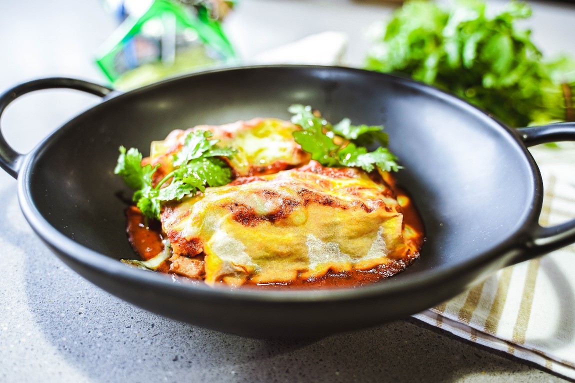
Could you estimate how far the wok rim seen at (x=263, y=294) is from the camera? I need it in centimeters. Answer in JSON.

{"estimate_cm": 24.3}

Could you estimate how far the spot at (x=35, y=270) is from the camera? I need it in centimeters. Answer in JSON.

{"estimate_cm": 35.1}

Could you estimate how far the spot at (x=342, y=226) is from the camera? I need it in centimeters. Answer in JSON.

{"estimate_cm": 33.1}

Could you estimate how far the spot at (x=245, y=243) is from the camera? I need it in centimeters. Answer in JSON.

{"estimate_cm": 31.7}

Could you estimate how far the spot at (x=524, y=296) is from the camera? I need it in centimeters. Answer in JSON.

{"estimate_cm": 34.0}

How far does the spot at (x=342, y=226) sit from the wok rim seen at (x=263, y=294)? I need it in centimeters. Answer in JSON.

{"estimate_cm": 10.0}

